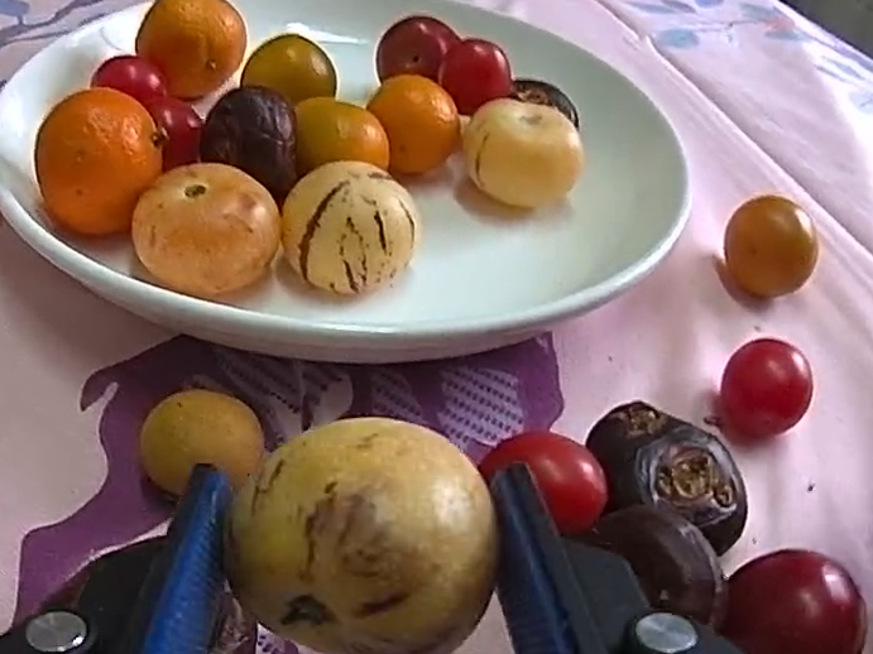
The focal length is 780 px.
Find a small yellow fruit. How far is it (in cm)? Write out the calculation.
Location: (190, 429)
Opposite edges: (139, 450), (262, 428)
Size in pixels = sqrt((262 - 139)^2 + (450 - 428)^2) = 125 px
Physical size ≈ 2.9 cm
Distance = focal length * physical size / size in pixels = 780 * 2.9 / 125 = 18.1 cm
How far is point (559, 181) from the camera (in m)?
0.264
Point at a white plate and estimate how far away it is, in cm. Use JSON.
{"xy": [492, 275], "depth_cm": 24.7}
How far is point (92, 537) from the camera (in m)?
0.171
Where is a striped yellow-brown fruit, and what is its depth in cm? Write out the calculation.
Location: (351, 219)
Opposite edges: (300, 276), (396, 180)
Size in pixels = sqrt((396 - 300)^2 + (276 - 180)^2) = 136 px
Physical size ≈ 3.9 cm
Distance = focal length * physical size / size in pixels = 780 * 3.9 / 136 = 22.4 cm
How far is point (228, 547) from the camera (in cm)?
10.7
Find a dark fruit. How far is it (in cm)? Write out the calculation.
Location: (253, 133)
Opposite edges: (210, 110), (296, 156)
Size in pixels = sqrt((296 - 210)^2 + (156 - 110)^2) = 98 px
Physical size ≈ 3.1 cm
Distance = focal length * physical size / size in pixels = 780 * 3.1 / 98 = 24.7 cm
